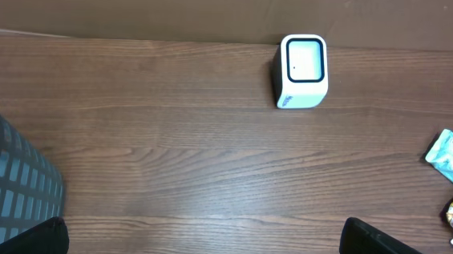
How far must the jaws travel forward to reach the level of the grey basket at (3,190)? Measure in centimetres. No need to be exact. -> Estimated 14 cm.
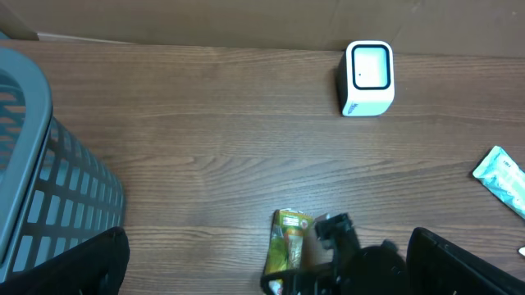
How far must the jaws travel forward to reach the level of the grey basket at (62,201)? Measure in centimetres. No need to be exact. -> Estimated 14 cm.
